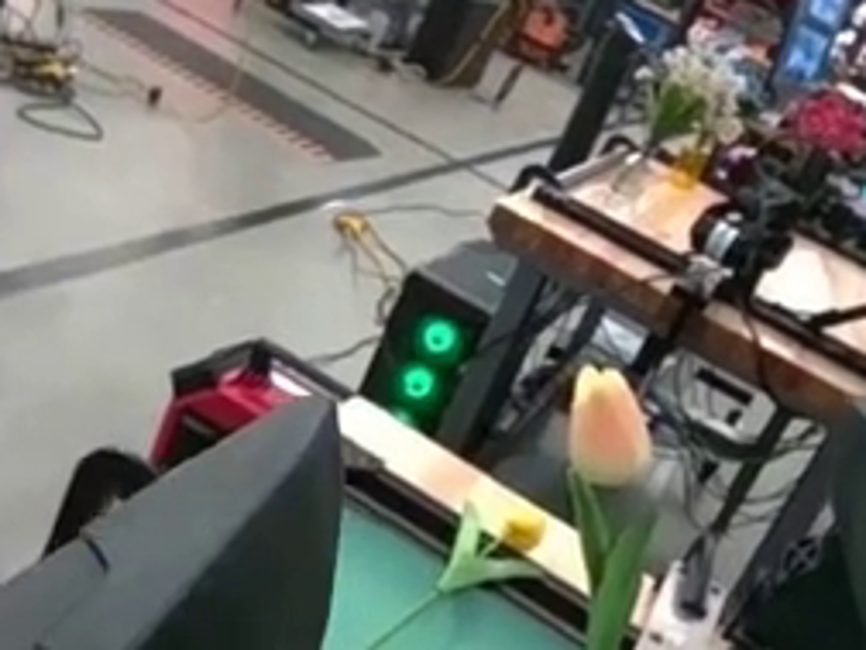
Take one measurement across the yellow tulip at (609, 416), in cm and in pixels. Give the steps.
Physical size ≈ 4.3 cm
Opposite edges: (609, 373), (609, 486)
Size in the image = 486 − 373 = 113 px
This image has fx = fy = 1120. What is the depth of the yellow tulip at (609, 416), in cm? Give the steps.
Distance from the camera = focal length × physical size / size in the image = 1120 × 4.3 / 113 = 42.6 cm
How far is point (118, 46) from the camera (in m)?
4.56
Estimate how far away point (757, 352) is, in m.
1.73
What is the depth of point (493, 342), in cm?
202.1
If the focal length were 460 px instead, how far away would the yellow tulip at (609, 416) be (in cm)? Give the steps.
Distance from the camera = focal length × physical size / size in the image = 460 × 4.3 / 113 = 17.5 cm
